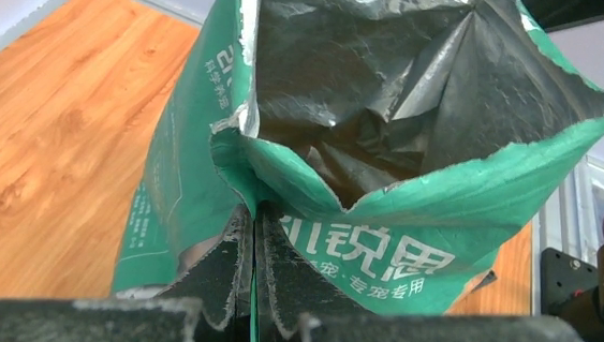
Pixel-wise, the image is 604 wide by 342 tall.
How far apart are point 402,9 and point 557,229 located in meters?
0.543

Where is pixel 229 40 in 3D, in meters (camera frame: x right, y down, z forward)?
(-0.020, -0.036, 0.126)

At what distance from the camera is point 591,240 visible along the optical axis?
0.637 m

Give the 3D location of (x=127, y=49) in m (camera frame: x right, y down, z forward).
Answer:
(-0.240, -0.166, 0.610)

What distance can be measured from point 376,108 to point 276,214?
100 millimetres

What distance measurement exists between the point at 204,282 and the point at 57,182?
451 mm

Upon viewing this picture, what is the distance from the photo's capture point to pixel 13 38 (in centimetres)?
58.4

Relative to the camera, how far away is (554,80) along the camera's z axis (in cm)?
15.5

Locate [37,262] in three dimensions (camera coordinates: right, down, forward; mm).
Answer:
(-250, 86, 416)

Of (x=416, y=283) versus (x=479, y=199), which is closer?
(x=479, y=199)

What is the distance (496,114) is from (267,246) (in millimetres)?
110

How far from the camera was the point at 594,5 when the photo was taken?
0.712 ft

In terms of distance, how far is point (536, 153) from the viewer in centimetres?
12.4

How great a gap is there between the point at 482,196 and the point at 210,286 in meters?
0.075

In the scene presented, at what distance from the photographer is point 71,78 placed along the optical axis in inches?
21.85

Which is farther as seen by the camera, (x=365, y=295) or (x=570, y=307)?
(x=570, y=307)

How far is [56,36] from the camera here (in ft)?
1.931

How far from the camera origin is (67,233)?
440 millimetres

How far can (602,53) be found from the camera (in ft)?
2.059

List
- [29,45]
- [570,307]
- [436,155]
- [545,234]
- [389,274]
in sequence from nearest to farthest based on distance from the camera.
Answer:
1. [389,274]
2. [436,155]
3. [570,307]
4. [29,45]
5. [545,234]

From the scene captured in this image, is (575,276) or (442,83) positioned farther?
(575,276)

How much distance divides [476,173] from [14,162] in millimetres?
494

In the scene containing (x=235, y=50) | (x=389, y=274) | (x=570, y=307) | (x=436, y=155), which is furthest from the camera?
(x=570, y=307)
